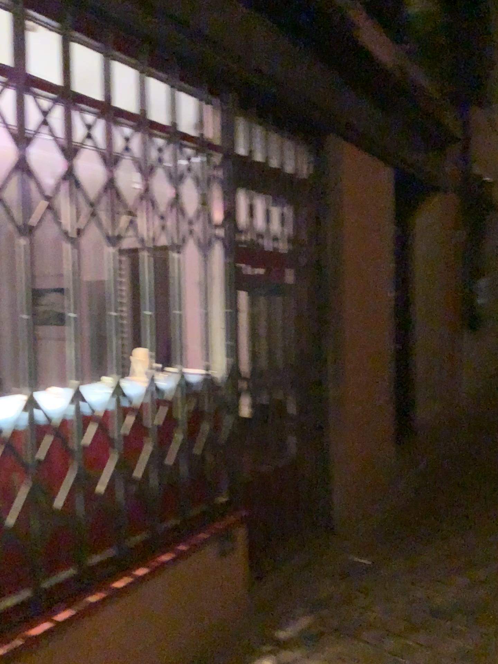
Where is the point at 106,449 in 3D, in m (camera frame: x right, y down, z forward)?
(-0.46, 0.41, 1.81)

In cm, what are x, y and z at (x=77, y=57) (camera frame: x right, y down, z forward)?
(-56, -88, 182)

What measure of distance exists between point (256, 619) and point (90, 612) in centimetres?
85

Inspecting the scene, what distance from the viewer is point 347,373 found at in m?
3.28

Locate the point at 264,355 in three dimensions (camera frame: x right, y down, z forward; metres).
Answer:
(0.08, 0.15, 2.77)

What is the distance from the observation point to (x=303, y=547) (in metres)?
2.80

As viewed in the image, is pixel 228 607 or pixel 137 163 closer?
pixel 137 163

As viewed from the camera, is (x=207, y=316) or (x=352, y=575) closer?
(x=207, y=316)

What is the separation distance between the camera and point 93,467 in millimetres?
1771

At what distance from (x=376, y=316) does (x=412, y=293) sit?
96 centimetres

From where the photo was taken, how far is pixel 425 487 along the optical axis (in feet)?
11.7

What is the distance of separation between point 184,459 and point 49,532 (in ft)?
1.98

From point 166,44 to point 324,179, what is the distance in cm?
134

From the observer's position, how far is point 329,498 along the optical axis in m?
3.12

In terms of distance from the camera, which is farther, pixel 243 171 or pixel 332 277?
pixel 332 277

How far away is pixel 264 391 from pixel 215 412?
0.53 metres

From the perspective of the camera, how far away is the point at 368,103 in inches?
136

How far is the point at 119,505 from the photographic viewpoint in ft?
6.13

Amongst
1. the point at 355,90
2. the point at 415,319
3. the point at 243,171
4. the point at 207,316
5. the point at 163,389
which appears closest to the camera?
the point at 163,389

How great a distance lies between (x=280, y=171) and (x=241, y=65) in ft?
1.88

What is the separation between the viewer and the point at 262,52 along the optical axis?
7.82 feet

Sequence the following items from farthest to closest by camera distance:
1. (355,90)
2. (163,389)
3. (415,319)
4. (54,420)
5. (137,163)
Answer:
1. (415,319)
2. (355,90)
3. (163,389)
4. (137,163)
5. (54,420)

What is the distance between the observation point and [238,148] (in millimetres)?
2428
